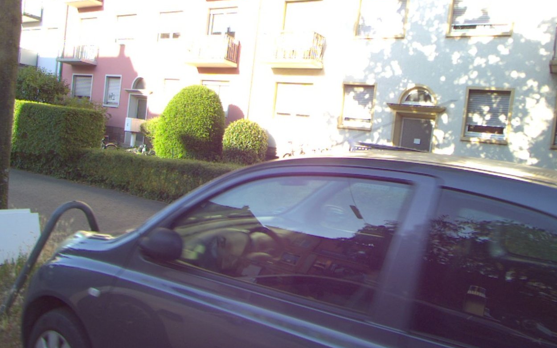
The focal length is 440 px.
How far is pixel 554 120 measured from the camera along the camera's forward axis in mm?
11395

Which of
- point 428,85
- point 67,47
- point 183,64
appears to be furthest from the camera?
point 67,47

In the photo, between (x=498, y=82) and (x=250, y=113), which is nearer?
(x=498, y=82)

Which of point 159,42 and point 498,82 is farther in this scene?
point 159,42

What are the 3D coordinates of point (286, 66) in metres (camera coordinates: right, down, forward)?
(0.30, -3.74, 15.82)

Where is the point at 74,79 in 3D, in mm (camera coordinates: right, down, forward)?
(-10943, -4889, 24152)

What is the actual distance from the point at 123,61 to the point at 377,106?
13.4 meters

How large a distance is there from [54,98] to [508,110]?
20554mm

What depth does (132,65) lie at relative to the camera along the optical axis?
69.8ft

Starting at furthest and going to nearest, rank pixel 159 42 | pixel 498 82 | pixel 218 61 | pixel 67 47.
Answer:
pixel 67 47, pixel 159 42, pixel 218 61, pixel 498 82

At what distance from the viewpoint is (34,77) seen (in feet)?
72.5

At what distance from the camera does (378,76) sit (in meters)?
14.2

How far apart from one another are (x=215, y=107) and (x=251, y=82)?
1.99 metres

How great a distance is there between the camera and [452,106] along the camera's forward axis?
12901mm

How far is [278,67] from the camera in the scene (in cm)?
1608

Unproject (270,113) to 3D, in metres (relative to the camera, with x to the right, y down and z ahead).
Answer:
(-0.30, -2.22, 16.68)

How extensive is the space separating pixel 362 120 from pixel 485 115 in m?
3.95

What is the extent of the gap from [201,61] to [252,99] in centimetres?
262

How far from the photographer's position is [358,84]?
48.1 ft

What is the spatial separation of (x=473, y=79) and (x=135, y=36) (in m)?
15.6

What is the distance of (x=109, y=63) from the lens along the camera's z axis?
22271 mm

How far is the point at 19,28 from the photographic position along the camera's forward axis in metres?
4.55

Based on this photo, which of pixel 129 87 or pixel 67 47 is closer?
pixel 129 87
